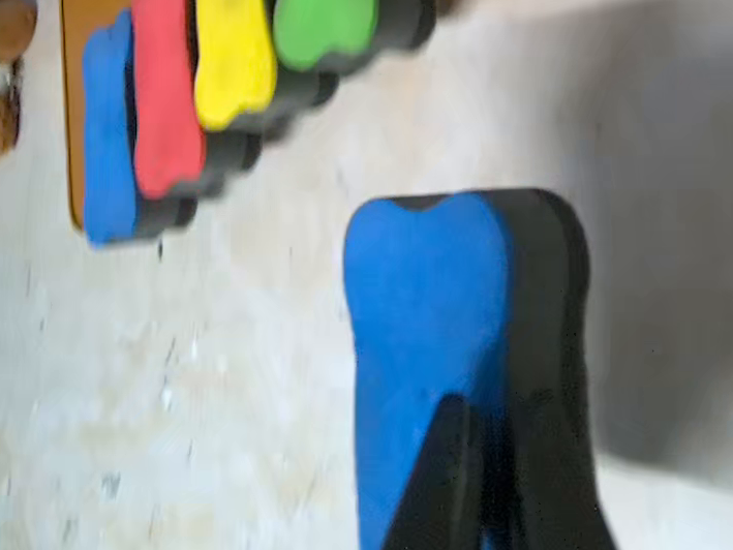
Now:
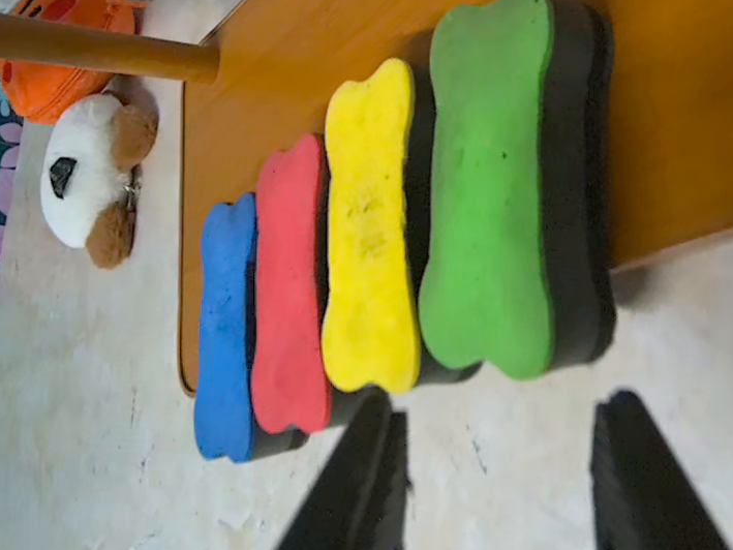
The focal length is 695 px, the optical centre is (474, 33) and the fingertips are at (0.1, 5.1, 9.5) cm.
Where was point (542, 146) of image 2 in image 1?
out of view
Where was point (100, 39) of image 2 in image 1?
out of view
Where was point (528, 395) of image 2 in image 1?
[380, 119]
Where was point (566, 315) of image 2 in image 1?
out of view
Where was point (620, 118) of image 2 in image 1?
out of view
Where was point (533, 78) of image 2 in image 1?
out of view
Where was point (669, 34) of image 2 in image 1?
out of view
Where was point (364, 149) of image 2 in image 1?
out of view
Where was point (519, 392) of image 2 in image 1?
[372, 118]
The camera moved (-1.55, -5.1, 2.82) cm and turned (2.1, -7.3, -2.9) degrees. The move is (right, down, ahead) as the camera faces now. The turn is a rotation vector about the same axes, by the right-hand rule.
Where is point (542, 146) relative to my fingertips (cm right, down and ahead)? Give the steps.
Match in image 1: out of view, so can't triangulate
Estimated depth ≈ 13.2 cm
Right of the camera = (x − centre x) × depth ÷ focal length = (542 − 474) × 13.2 ÷ 695 = 1.3 cm
Down from the camera = (y − centre y) × depth ÷ focal length = (146 − 33) × 13.2 ÷ 695 = 2.1 cm
From the fingertips = (right, down, depth) − fingertips = (1.3, 2.1, 13.2) − (0.1, 5.1, 9.5) = (1.2, -3.0, 3.7) cm
Between the fingers? no
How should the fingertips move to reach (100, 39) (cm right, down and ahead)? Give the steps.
Match in image 1: out of view, so can't triangulate
Estimated depth ≈ 27.1 cm
Right of the camera = (x − centre x) × depth ÷ focal length = (100 − 474) × 27.1 ÷ 695 = -14.6 cm
Down from the camera = (y − centre y) × depth ÷ focal length = (39 − 33) × 27.1 ÷ 695 = 0.2 cm
From the fingertips = (right, down, depth) − fingertips = (-14.6, 0.2, 27.1) − (0.1, 5.1, 9.5) = (-14.7, -4.9, 17.6) cm
Between the fingers? no
